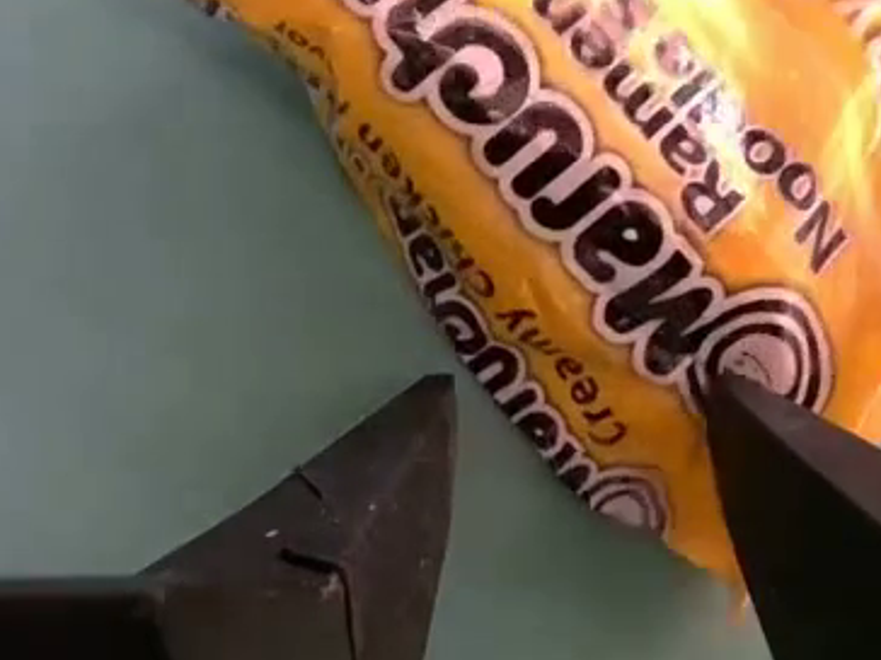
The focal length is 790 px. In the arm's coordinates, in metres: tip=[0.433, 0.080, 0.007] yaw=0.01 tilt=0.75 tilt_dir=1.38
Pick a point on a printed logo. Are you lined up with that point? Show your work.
Printed logo: at (729, 346)
Where the gripper would land if it went straight down: (603, 422)
Offset right in the picture: about 0.013 m
Offset up in the picture: about 0.007 m
Picture right, in the arm's axes = (cos(yaw), sin(yaw)) = (cos(0.01), sin(0.01)) = (1.000, 0.010)
Picture up, in the arm's axes = (-sin(yaw), cos(yaw)) = (-0.010, 1.000)
Move = offset right * picture right + offset up * picture up = 0.013 * (1.000, 0.010) + 0.007 * (-0.010, 1.000) = (0.013, 0.007) m
Goal = tip + move = (0.433, 0.080) + (0.013, 0.007) = (0.446, 0.087) m
Distance to move = sqrt(0.013^2 + 0.007^2) = 0.015 m
Lined up (within 0.02 m)? 0.015 < 0.02, so yes
